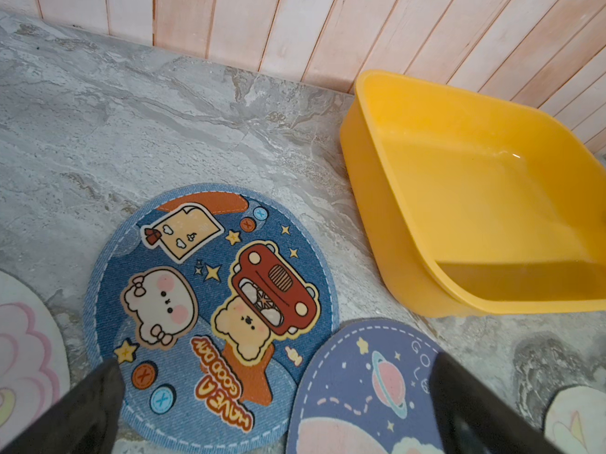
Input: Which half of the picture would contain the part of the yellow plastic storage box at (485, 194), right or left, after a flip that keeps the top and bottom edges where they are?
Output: left
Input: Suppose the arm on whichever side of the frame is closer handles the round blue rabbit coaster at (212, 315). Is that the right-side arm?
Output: no
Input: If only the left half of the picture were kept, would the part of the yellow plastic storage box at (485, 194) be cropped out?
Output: yes
